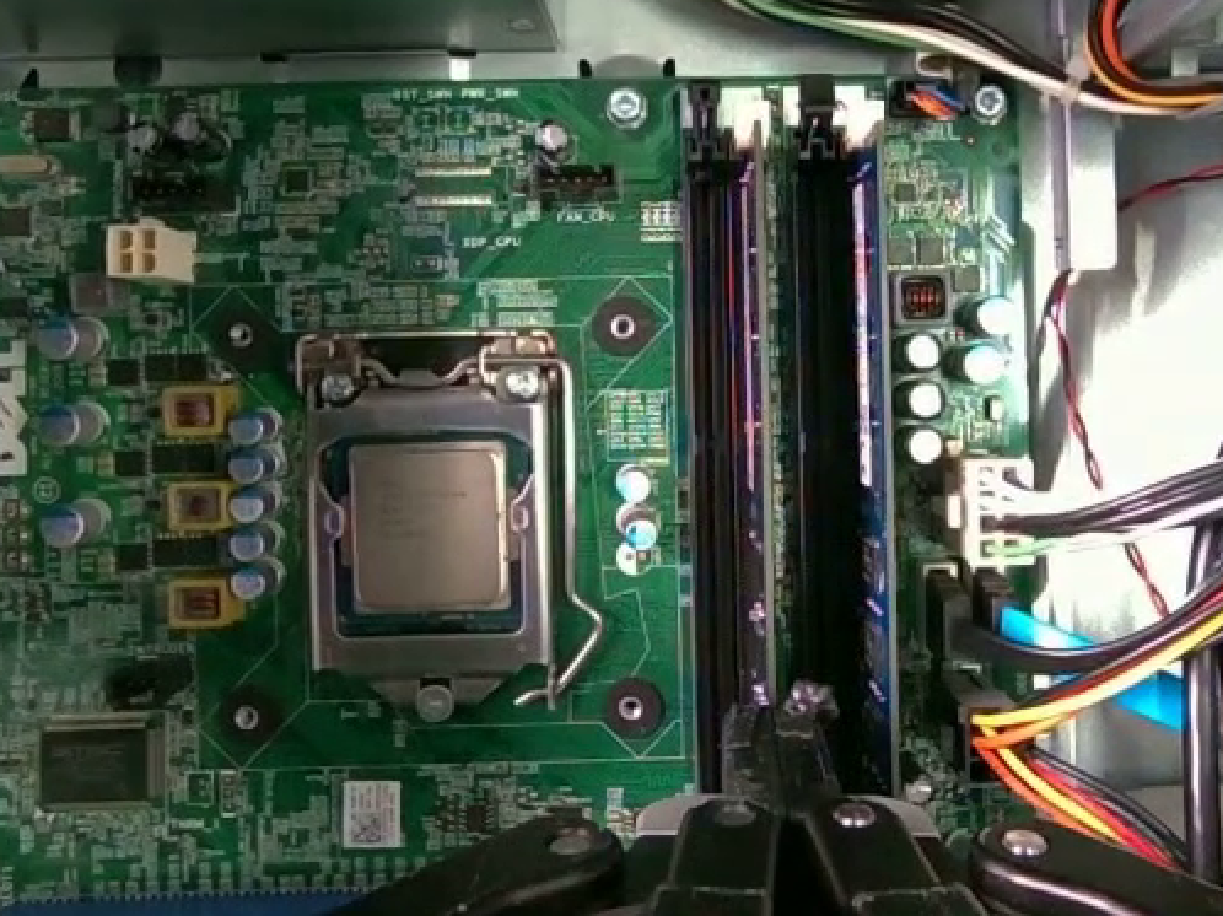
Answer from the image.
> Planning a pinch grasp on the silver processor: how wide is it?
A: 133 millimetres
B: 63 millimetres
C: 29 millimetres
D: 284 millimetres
C
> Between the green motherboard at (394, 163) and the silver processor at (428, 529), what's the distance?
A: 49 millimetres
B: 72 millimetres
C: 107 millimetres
B
